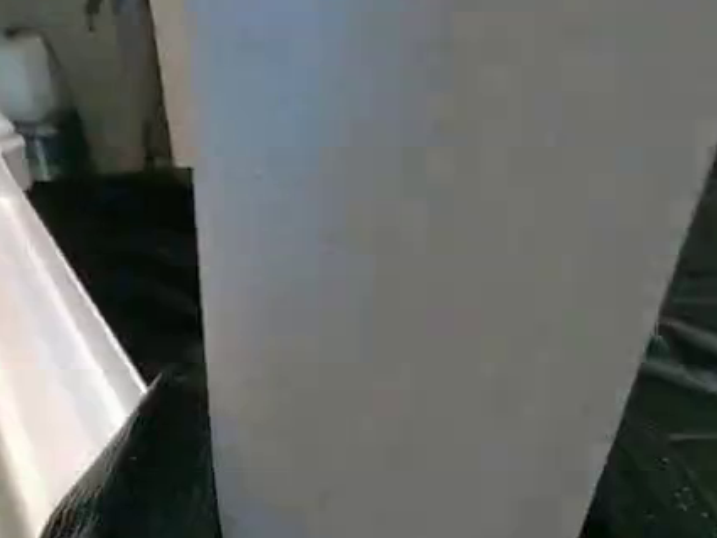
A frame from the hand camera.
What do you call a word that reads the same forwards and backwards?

It is called a palindrome.

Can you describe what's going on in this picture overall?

A large, plain, pale panel fills most of the view, with dark, wrinkled sheet-like material visible on either side of it. A bright white surface slants along the left edge, and a blurry whitish object stands in the upper left corner. No gripper fingers can be made out.

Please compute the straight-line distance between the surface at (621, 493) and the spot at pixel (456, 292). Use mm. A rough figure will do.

33 millimetres

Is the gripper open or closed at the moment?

I can't tell, because no gripper fingers are clearly visible in this photo.

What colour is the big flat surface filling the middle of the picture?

It is a pale grey, with a slight bluish tint towards its left side.

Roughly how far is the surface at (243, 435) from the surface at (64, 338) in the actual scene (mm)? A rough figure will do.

226 millimetres

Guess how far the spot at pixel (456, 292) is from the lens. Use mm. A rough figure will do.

52 millimetres

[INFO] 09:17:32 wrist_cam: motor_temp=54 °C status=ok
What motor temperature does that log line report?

54 °C

